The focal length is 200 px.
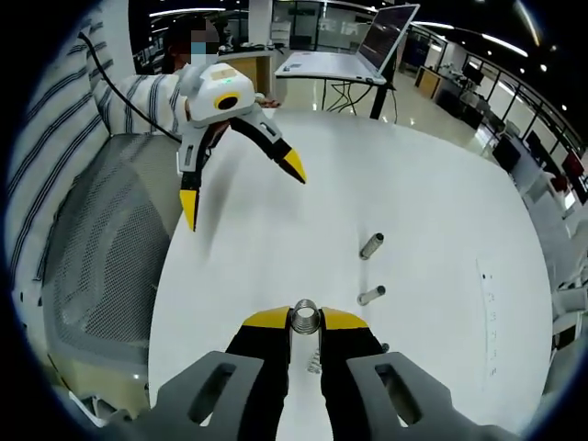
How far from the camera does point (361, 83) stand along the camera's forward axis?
0.36m

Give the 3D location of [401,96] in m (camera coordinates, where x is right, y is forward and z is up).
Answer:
(1.923, 2.816, 2.472)

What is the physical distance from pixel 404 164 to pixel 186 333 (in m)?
0.52

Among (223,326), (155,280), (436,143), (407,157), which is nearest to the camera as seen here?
(223,326)

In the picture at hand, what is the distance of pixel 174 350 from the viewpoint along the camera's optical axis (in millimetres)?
177

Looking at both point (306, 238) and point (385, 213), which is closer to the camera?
point (306, 238)

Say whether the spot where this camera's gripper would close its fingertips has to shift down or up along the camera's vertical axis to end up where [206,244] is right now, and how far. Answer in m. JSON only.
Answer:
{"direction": "up", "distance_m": 0.031}

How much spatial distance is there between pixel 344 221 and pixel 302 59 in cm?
51.8

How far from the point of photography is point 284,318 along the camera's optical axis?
0.09 meters

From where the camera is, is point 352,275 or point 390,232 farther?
point 390,232

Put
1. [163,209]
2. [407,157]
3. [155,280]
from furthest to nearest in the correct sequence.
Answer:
[407,157]
[163,209]
[155,280]

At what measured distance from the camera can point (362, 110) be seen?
2058mm

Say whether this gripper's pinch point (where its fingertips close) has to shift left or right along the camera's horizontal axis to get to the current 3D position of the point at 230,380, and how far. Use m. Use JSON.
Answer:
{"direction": "left", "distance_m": 0.026}

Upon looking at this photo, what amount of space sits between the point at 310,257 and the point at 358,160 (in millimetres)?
241

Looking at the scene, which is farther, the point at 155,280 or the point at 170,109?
the point at 155,280

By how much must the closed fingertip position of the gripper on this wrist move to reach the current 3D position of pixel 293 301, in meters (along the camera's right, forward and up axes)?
(-0.015, 0.106, -0.036)

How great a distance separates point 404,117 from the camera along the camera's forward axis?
7.413ft

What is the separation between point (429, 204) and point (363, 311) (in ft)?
0.86

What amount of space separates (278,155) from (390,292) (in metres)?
0.24

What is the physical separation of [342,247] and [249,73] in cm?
208.4

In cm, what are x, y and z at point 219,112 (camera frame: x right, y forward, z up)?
(-9.1, 17.5, 12.3)

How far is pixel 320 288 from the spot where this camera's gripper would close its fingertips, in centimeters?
12.1

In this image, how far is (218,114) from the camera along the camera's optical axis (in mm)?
178

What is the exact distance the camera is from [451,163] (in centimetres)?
43.6

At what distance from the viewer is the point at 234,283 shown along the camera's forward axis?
0.780 ft

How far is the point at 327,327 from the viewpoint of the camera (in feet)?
0.27

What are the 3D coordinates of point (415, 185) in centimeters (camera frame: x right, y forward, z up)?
(24.4, 36.0, 8.4)
